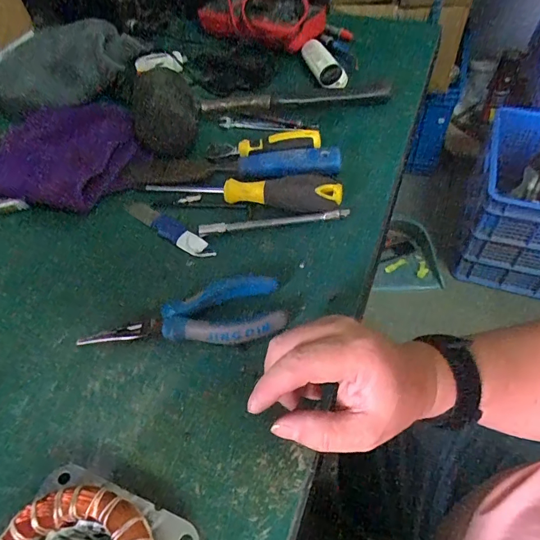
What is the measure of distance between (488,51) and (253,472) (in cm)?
220.4

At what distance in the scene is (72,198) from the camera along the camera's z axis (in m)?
0.42

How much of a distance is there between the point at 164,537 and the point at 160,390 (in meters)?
0.11

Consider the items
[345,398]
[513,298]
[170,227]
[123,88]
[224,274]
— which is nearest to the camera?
[345,398]

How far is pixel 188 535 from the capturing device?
0.21 m

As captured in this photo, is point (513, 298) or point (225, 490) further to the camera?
point (513, 298)

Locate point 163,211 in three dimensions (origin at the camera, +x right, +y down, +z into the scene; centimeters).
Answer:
(-10.7, -5.8, 41.8)

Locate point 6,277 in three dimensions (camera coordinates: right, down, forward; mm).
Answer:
(-233, 6, 369)

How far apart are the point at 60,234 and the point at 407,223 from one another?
46.52 inches

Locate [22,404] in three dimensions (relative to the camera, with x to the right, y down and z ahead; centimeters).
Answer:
(-17.7, 9.6, 30.0)

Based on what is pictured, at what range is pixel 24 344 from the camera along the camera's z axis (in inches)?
12.94

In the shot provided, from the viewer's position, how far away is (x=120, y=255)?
38.3 centimetres

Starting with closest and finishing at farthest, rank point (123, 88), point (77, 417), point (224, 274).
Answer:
point (77, 417), point (224, 274), point (123, 88)

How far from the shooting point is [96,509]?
7.62 inches

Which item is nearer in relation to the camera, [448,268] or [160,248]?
[160,248]

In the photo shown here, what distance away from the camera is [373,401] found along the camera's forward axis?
0.784ft

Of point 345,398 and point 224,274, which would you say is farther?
point 224,274

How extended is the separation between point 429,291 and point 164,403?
1.21m

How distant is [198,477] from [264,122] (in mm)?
391

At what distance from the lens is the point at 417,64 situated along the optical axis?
2.399 ft

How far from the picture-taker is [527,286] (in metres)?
1.25

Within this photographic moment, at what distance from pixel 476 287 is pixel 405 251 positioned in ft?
0.81

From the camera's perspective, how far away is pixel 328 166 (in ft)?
1.42
